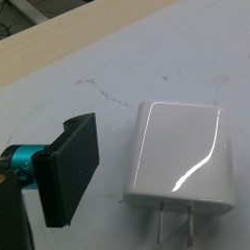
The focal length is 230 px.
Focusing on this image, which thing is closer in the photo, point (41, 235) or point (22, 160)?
point (22, 160)

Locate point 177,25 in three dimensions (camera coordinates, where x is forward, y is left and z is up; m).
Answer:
(0.186, -0.045, 0.085)

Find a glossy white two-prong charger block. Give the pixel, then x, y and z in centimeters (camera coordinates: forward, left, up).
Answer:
(179,156), at (10.0, -2.5, -1.4)

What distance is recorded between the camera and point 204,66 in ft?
0.518

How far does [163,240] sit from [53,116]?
0.310 feet

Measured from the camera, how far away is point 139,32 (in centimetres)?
18.4

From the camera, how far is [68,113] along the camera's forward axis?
146 mm

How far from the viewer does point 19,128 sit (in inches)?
5.61

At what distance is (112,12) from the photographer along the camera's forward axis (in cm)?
20.7

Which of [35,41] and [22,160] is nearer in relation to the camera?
[22,160]

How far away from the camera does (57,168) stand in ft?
0.226

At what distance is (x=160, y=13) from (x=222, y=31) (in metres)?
0.057

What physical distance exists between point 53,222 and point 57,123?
0.255ft

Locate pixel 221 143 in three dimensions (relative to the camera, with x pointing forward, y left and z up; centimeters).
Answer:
(10.2, -4.6, -0.9)

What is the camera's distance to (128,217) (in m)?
0.107

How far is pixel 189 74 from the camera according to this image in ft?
0.506

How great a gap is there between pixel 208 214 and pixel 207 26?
0.156 m

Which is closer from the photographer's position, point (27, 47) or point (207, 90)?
point (207, 90)
